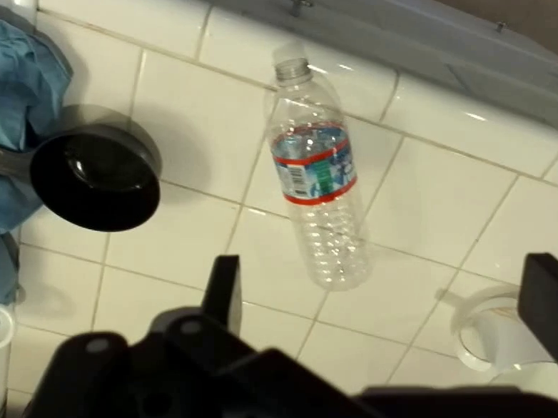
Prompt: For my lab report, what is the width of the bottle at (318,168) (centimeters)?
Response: Maybe 6.1cm.

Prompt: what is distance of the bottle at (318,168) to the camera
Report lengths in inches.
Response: Depth: 15.5in.

